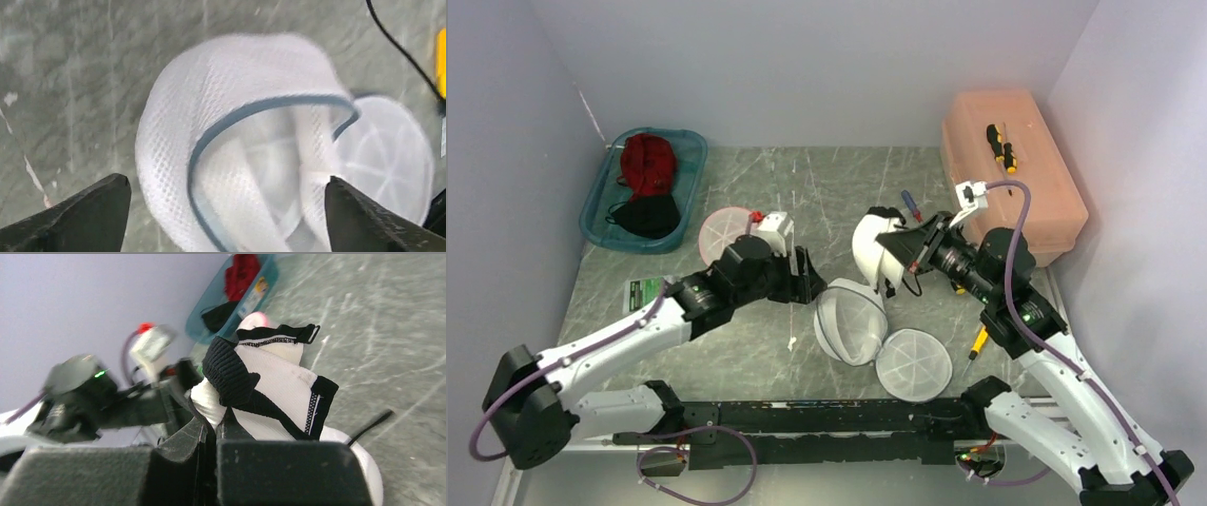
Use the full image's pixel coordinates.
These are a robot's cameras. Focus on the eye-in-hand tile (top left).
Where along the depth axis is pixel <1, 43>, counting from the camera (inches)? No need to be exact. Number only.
11
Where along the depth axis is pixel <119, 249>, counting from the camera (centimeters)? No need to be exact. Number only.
14
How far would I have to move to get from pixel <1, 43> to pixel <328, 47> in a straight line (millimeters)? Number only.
268
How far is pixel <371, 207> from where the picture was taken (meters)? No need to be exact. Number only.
0.11
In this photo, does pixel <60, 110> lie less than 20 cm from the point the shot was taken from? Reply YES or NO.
NO
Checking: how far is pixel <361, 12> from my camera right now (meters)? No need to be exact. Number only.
0.42
